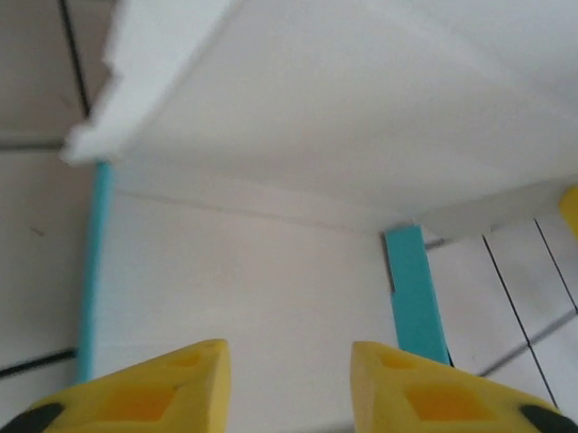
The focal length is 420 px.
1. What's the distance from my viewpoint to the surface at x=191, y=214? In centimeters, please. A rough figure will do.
23
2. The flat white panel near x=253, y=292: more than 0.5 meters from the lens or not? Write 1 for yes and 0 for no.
0
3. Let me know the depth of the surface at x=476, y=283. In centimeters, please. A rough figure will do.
34
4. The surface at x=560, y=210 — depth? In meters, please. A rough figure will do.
0.21
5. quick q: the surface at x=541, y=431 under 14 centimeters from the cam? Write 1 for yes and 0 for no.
1
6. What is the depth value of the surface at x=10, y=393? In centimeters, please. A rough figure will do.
17
